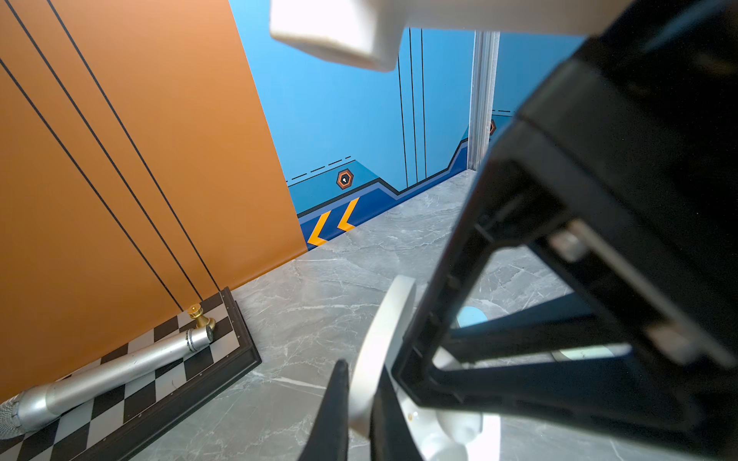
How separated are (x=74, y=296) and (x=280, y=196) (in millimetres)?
361

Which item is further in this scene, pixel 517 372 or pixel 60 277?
pixel 60 277

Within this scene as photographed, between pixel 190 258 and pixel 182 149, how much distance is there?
0.629 ft

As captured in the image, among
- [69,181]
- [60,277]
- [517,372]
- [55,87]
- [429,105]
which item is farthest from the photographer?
[429,105]

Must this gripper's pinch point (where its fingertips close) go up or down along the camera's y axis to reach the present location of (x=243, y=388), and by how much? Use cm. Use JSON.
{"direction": "down", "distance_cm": 16.2}

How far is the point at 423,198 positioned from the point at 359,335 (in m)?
0.421

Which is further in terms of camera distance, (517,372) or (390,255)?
(390,255)

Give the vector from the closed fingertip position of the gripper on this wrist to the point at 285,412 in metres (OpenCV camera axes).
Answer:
(-0.097, 0.171, 0.233)

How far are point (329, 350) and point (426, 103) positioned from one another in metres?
0.593

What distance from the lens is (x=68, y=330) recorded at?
431 millimetres

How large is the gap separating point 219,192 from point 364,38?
0.496 m

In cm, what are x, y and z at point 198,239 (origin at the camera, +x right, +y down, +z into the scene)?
(-30.8, 2.4, 49.0)

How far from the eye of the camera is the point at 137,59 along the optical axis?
1.192 feet

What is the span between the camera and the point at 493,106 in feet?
2.414

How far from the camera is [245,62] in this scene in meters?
0.432

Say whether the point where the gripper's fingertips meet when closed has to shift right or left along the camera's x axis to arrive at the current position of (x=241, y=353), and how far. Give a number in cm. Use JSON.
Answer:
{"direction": "left", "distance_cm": 16.9}

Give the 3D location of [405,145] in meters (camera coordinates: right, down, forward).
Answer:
(0.116, -0.199, 0.681)

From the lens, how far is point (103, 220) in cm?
40.5

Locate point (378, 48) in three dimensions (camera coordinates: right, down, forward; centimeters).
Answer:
(0.4, -4.2, 6.5)

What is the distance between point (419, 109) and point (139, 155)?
0.589 m

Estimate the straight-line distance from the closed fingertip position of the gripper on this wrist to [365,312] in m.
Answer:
0.348

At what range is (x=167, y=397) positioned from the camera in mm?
330

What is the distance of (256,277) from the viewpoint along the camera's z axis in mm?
580

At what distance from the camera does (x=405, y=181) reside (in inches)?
28.58

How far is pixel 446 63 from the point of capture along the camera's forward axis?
0.659 m

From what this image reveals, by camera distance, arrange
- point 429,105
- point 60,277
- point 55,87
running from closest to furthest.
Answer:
point 55,87 < point 60,277 < point 429,105

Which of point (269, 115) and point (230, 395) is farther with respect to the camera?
point (269, 115)
